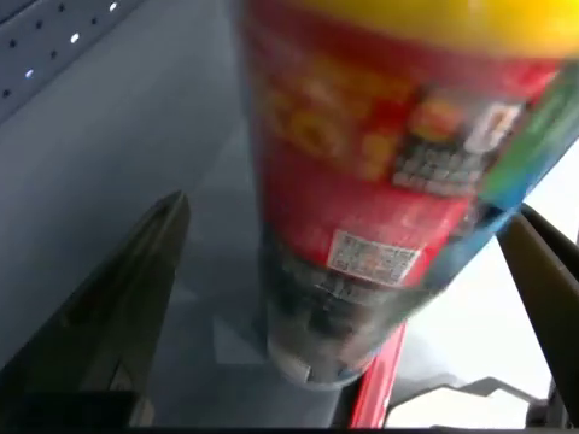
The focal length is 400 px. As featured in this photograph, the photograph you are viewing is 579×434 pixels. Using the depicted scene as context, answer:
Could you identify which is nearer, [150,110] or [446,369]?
[150,110]

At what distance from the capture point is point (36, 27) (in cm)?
31.2

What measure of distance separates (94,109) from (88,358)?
0.29 metres

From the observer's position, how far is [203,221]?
0.26 meters

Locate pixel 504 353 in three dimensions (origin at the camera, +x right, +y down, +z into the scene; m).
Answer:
(0.576, 0.366, 1.015)

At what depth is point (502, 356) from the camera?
101.3 cm

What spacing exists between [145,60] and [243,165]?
15.2 centimetres

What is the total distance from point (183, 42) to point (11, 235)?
0.22m

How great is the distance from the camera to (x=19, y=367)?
0.237ft

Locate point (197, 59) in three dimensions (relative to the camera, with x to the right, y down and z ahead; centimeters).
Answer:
(-8.1, -13.9, 35.7)

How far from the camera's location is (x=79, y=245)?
0.824 ft

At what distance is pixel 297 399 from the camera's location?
0.20m

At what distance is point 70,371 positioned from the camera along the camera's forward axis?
0.232 feet

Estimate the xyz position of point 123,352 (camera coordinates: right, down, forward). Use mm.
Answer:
(-35, 29, 85)

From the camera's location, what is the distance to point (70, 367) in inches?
2.82

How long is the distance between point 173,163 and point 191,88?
83 millimetres

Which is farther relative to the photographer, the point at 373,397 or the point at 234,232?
the point at 234,232

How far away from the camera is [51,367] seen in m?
0.07

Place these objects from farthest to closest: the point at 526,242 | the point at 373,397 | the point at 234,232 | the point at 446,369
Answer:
the point at 446,369 > the point at 234,232 > the point at 373,397 > the point at 526,242

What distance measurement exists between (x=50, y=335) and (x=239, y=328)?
15.1 centimetres

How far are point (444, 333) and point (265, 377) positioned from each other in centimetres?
96.9

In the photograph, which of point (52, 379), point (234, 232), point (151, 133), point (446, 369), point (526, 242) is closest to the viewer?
point (52, 379)

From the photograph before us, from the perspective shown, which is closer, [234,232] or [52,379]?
[52,379]
